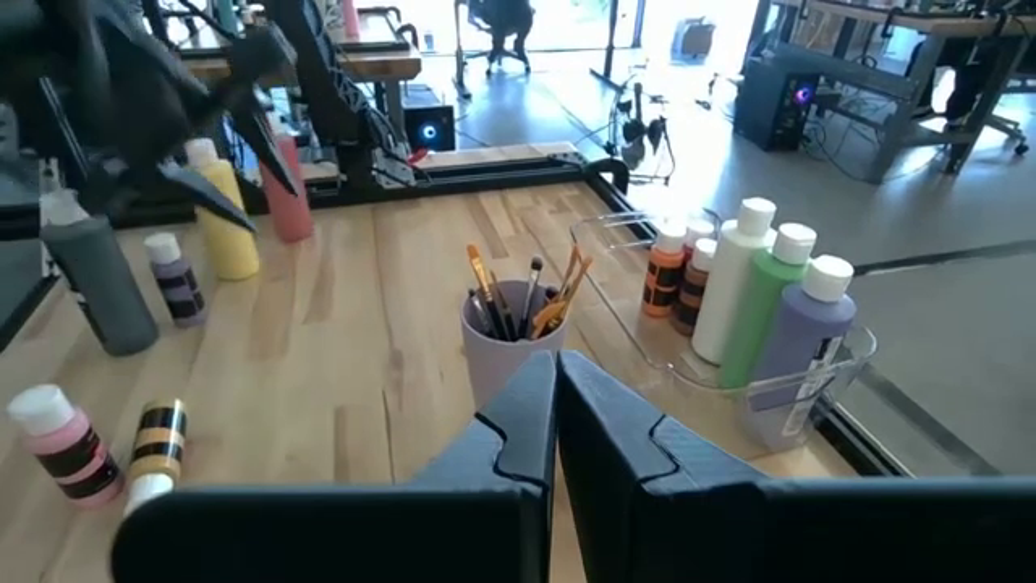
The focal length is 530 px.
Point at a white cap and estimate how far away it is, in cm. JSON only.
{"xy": [829, 272], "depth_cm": 35.2}
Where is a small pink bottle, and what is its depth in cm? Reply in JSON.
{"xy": [62, 442], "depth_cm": 34.8}
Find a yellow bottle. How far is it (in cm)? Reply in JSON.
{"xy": [229, 240], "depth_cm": 60.1}
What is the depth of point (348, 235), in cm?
71.9
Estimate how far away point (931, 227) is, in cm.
246.0
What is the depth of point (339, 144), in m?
0.751
